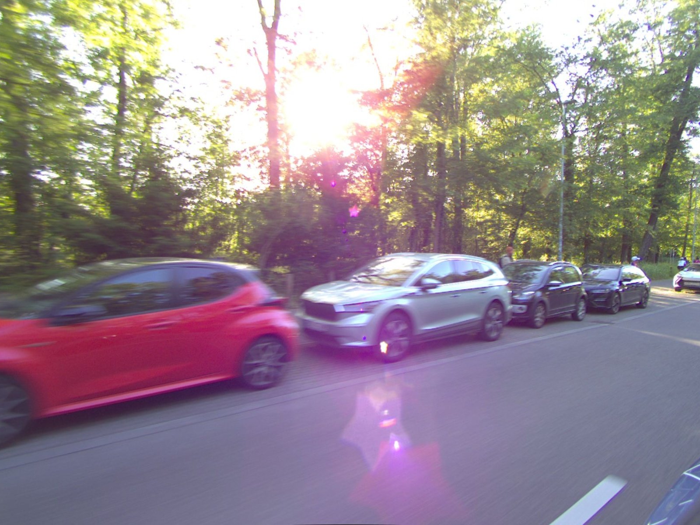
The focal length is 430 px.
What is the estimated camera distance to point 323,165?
12.6m

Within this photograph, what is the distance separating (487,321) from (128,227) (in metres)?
7.59

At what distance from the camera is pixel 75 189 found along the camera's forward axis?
13.8 meters

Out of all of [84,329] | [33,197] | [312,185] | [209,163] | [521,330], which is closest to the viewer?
[84,329]

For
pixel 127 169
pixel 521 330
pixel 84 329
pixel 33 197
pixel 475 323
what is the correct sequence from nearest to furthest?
pixel 84 329 → pixel 475 323 → pixel 521 330 → pixel 127 169 → pixel 33 197

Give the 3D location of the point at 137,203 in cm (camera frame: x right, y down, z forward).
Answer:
(-465, -125, 948)

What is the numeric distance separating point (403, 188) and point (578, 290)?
5.86 meters

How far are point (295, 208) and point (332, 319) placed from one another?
6540mm

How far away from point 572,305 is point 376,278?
5676 mm

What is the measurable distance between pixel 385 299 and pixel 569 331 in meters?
5.29

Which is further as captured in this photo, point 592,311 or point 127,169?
point 592,311

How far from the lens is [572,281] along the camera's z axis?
1105 cm

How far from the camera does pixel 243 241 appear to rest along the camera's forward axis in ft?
45.1

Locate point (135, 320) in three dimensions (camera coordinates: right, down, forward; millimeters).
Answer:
(-2055, 528, 4158)

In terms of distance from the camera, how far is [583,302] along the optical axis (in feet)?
38.0

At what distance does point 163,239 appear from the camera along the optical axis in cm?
911

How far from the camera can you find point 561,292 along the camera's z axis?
10548mm

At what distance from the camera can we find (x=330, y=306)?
6.42 metres

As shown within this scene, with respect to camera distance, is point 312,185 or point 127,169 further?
point 312,185

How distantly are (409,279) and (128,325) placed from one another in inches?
163

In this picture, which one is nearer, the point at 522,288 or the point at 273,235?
the point at 522,288

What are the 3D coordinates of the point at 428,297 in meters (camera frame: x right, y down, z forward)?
(1.26, 0.54, 6.98)

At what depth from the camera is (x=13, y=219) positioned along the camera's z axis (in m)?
13.8
